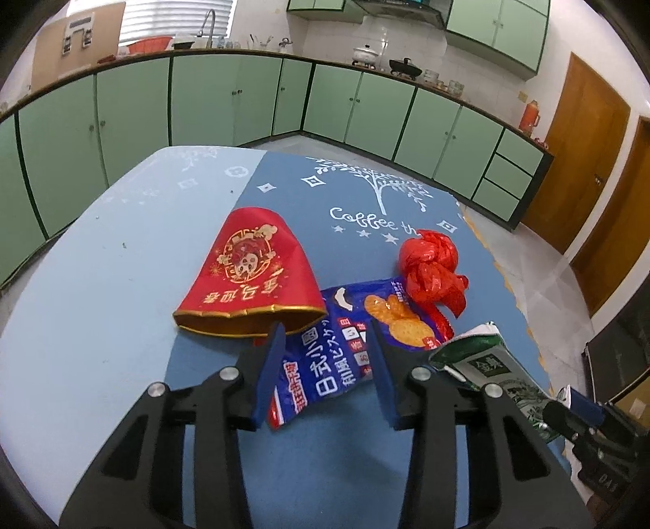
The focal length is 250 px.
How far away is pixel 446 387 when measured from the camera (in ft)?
0.22

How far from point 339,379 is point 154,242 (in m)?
0.20

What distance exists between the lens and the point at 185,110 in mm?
1046

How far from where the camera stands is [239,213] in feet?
0.54

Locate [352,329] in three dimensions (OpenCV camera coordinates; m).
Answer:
(0.014, 0.036, 0.142)

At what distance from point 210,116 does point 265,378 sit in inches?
65.04

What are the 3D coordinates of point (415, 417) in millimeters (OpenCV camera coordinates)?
(27, 45, 62)

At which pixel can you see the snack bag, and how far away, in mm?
[349,354], 128 mm

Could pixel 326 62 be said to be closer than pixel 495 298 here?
No

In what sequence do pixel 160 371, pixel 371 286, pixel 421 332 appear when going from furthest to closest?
pixel 371 286 → pixel 421 332 → pixel 160 371

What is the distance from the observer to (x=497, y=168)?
1476 mm

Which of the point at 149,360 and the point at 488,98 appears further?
the point at 488,98

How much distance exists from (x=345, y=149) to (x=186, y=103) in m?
1.44

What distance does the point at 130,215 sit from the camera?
20.6cm

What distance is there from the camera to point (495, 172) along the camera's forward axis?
1.50m

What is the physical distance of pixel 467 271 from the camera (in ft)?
0.82

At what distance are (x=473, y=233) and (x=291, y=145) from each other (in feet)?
6.33

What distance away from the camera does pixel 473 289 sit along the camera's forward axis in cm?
22.8
